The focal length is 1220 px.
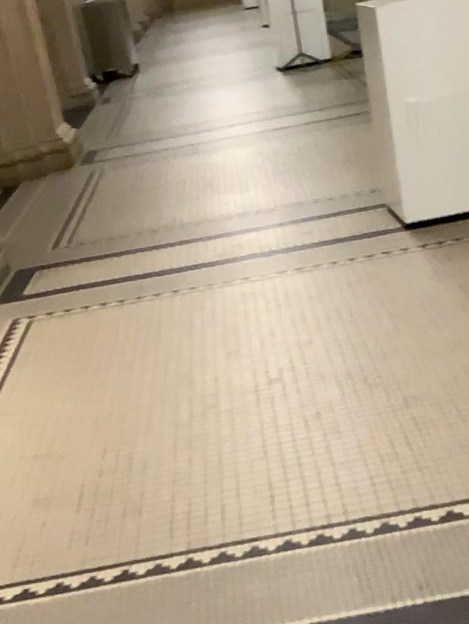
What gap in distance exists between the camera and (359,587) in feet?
8.61

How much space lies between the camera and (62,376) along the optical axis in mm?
4461

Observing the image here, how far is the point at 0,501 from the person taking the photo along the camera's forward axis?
346 cm

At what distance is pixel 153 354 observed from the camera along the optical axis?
178 inches

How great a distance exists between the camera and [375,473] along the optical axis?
3181 millimetres

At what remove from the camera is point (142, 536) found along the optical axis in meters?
3.08
